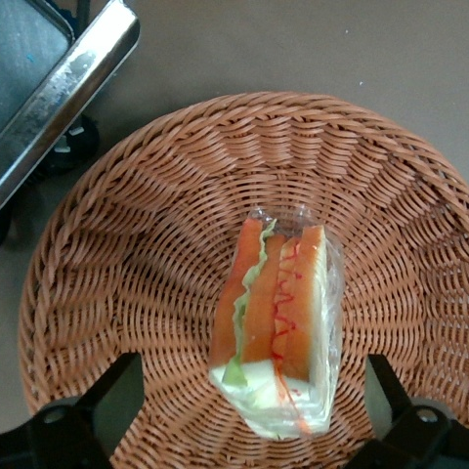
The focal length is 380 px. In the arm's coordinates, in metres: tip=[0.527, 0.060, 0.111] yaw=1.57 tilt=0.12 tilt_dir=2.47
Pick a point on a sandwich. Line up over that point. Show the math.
Sandwich: at (277, 323)
Where the gripper would land: (256, 361)
Error right in the picture ≈ 0.009 m
Error up in the picture ≈ 0.018 m
Picture right, in the arm's axes = (cos(yaw), sin(yaw)) = (cos(1.57), sin(1.57)) = (0.001, 1.000)
Picture up, in the arm's axes = (-sin(yaw), cos(yaw)) = (-1.000, 0.001)
Move = error right * picture right + error up * picture up = 0.009 * (0.001, 1.000) + 0.018 * (-1.000, 0.001) = (-0.018, 0.009) m
Target = tip + move = (0.527, 0.060) + (-0.018, 0.009) = (0.509, 0.069) m
Distance to move = sqrt((-0.018)^2 + 0.009^2) = 0.02012 m
Lined up to begin with (within 0.02 m)? 0.02012 >= 0.02, so no
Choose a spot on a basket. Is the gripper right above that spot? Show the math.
Basket: at (127, 254)
Where the gripper would land: (256, 361)
Error right in the picture ≈ -0.084 m
Error up in the picture ≈ 0.038 m
Picture right, in the arm's axes = (cos(yaw), sin(yaw)) = (cos(1.57), sin(1.57)) = (0.001, 1.000)
Picture up, in the arm's axes = (-sin(yaw), cos(yaw)) = (-1.000, 0.001)
Move = error right * picture right + error up * picture up = -0.084 * (0.001, 1.000) + 0.038 * (-1.000, 0.001) = (-0.038, -0.084) m
Target = tip + move = (0.527, 0.060) + (-0.038, -0.084) = (0.489, -0.024) m
Distance to move = sqrt((-0.038)^2 + (-0.084)^2) = 0.092 m
Lined up (within 0.02 m)? 0.092 >= 0.02, so no
